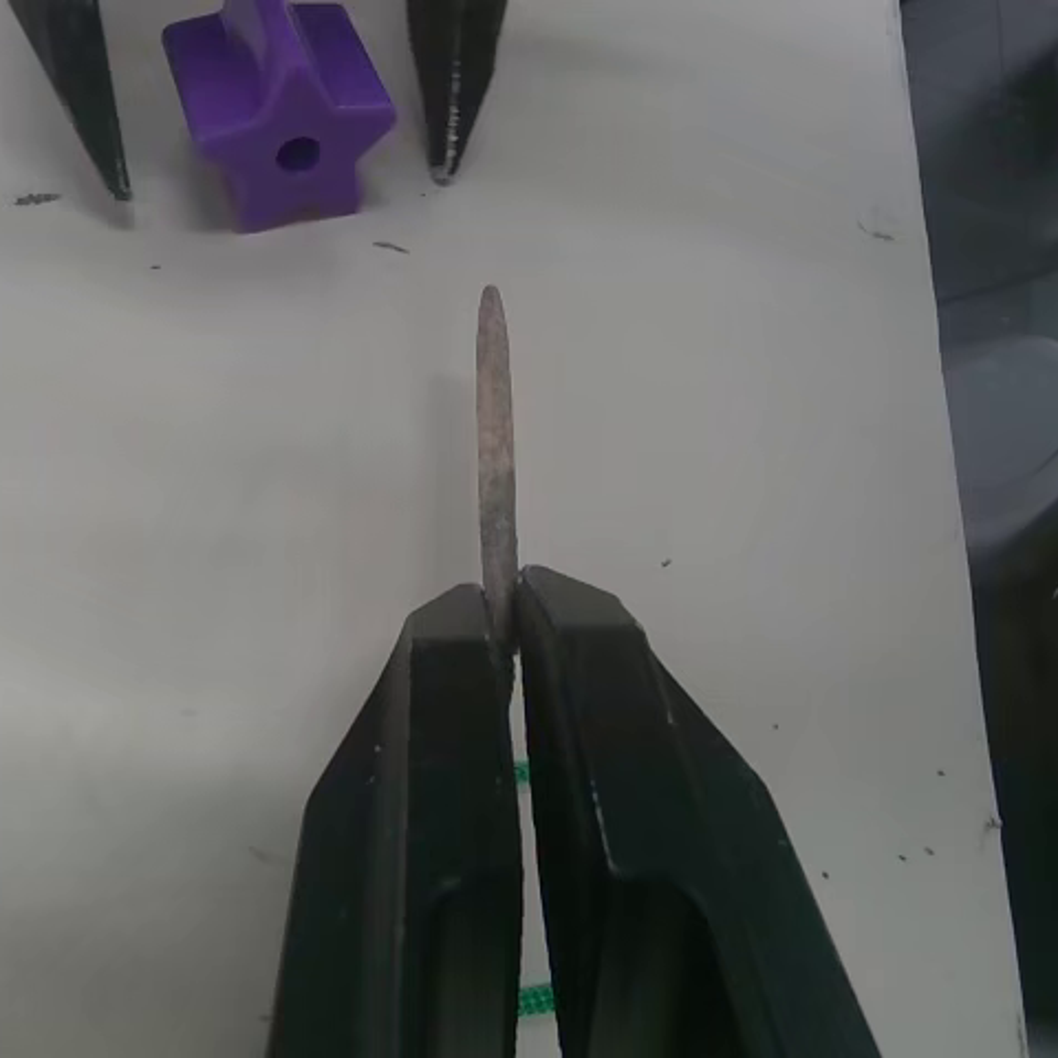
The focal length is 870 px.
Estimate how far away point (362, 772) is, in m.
0.069
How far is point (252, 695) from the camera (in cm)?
11.5
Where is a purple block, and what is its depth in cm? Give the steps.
Pixel: (285, 100)
Endpoints: (196, 147), (374, 70)
Size in pixels = √((374 - 196)² + (147 - 70)²) = 194 px
Physical size ≈ 3.1 cm
Distance = focal length × physical size / size in pixels = 870 × 3.1 / 194 = 13.9 cm
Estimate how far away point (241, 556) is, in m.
0.123
